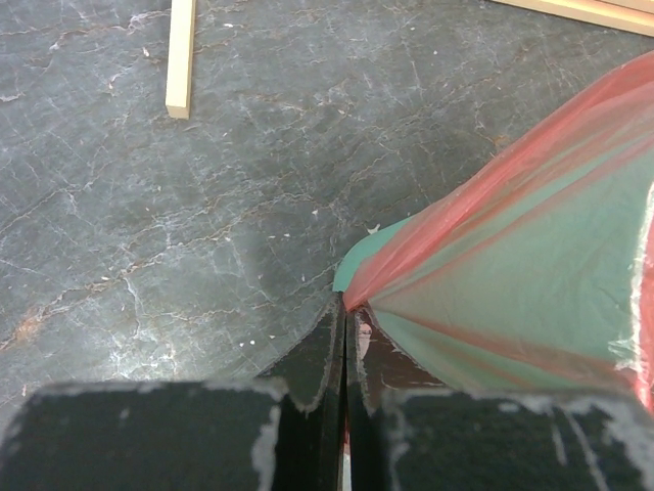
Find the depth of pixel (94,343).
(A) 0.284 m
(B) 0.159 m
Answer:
A
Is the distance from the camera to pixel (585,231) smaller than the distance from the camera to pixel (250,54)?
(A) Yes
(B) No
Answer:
A
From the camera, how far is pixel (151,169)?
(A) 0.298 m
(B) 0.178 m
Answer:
A
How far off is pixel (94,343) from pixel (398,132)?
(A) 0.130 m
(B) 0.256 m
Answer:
B
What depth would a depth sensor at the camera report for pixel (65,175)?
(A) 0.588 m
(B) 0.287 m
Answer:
B
